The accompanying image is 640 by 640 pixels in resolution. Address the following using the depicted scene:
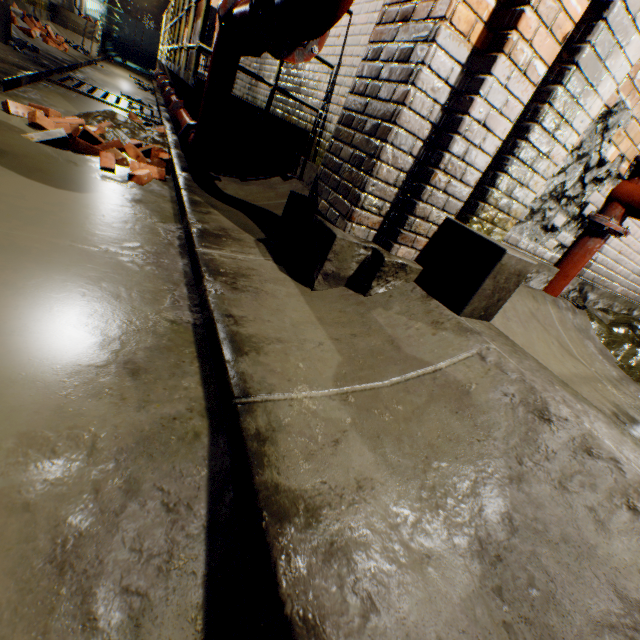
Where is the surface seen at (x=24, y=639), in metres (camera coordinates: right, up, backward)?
(-0.64, -0.69, -0.69)

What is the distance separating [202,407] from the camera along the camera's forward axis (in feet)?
4.05

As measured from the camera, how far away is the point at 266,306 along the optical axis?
177 centimetres

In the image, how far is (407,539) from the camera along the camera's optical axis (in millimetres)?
962

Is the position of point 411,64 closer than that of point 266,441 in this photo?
No

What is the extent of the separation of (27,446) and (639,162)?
4133 mm

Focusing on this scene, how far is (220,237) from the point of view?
7.64ft

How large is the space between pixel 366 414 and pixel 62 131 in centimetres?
356

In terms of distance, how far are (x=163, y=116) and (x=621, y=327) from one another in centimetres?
798

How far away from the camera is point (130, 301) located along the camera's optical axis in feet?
5.14

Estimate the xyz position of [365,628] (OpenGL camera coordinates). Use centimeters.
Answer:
(11, -72, -75)

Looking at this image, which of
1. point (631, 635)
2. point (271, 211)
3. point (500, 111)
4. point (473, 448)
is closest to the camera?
point (631, 635)

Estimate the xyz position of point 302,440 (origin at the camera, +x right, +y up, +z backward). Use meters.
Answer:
(-0.06, -0.42, -1.12)

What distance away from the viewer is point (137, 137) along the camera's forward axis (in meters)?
4.10

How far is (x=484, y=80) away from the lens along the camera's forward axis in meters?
1.63

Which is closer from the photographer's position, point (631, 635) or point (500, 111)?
point (631, 635)

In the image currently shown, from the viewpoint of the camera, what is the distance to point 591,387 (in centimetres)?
232

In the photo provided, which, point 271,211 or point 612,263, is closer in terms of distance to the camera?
point 271,211

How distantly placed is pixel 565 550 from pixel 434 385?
0.70 meters

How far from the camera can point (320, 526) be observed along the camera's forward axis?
906 mm

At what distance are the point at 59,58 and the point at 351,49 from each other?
716 cm

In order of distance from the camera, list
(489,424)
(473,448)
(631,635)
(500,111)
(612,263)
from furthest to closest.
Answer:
(612,263) → (500,111) → (489,424) → (473,448) → (631,635)

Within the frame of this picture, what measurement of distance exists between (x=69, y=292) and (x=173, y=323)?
0.46 metres
